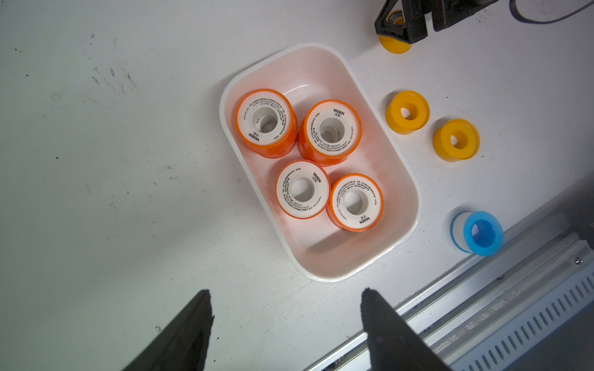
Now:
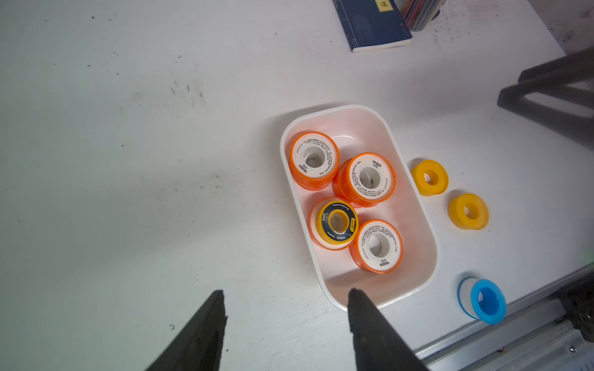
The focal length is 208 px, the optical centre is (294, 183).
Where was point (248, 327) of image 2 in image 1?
[234, 312]
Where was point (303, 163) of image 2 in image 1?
[253, 131]
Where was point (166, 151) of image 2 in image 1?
[106, 152]
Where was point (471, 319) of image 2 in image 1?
[467, 254]
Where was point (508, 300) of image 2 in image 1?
[505, 228]
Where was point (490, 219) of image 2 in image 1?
[480, 145]
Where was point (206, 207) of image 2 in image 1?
[164, 203]
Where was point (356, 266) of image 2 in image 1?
[337, 228]
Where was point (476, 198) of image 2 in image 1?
[464, 123]
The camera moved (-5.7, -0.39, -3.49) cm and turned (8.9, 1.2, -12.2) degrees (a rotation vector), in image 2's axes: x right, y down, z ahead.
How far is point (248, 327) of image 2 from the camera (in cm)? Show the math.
Same point in image 1: (234, 312)
Lens distortion: small, but non-square pixels can throw off triangulation
Depth by eye ≈ 27.5 cm
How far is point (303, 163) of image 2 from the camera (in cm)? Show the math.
Same point in image 1: (253, 131)
Lens distortion: small
With the camera's turn undone = (253, 131) rotated by (-8.9, -1.2, 12.2) degrees = (258, 156)
Parallax in x = 258 − 303 = -45 px
Pixels from centre = 258 − 294 = -36 px
Depth = (focal length × move right − pixels from centre × move ahead) ÷ parallax = (208 × (-5.7) − (-36) × (-3.49)) ÷ (-45) = (-1185.6 − 125.64) ÷ (-45) = -1311.24 ÷ (-45) = 29.1 cm
